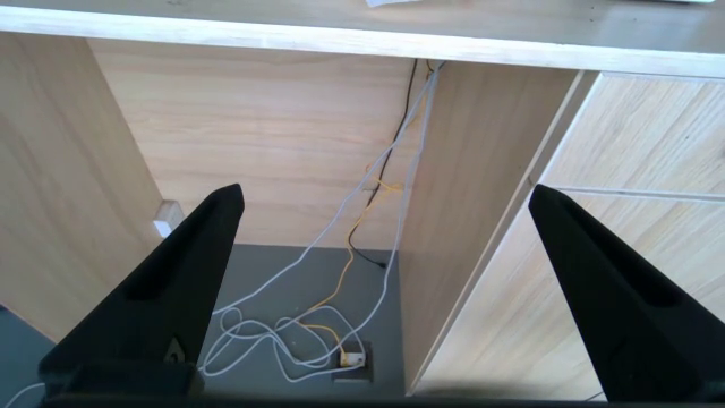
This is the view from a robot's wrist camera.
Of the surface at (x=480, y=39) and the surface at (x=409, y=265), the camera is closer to the surface at (x=480, y=39).
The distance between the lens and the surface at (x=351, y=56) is 812 millimeters.
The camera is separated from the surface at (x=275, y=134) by 971 millimeters.
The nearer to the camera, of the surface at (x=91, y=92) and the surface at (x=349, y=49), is the surface at (x=349, y=49).
